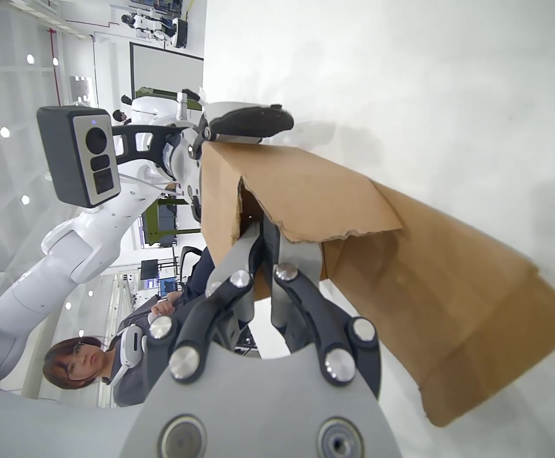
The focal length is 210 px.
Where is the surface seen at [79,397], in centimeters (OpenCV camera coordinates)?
(-295.3, 285.5, 278.9)

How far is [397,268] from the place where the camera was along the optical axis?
0.339ft

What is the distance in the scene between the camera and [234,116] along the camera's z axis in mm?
118

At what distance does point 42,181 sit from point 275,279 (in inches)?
288.79

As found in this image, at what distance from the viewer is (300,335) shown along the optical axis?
74 mm

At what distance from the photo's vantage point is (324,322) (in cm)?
6.4

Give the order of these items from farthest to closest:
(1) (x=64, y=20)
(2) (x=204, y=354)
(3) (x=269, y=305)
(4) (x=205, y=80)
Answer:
(1) (x=64, y=20) > (4) (x=205, y=80) > (3) (x=269, y=305) > (2) (x=204, y=354)

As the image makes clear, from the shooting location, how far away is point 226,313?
7.3cm

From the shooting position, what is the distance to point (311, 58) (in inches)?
5.99

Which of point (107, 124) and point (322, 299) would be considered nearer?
point (322, 299)

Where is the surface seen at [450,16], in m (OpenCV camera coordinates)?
(0.075, -0.082, 0.073)

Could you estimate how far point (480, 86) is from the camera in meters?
0.069

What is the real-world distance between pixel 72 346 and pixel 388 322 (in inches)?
46.28

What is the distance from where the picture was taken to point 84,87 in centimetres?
492.6

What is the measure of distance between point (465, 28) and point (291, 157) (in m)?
0.100

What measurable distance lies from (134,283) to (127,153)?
6165mm

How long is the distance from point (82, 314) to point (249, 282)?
251.85 inches

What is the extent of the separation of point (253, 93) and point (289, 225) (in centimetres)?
22.2

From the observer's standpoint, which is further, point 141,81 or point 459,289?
point 141,81

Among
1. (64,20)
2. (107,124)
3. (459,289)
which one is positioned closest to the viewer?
(459,289)

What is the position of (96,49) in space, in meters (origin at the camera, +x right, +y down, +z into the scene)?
(-4.083, -3.923, 4.478)

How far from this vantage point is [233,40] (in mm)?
285
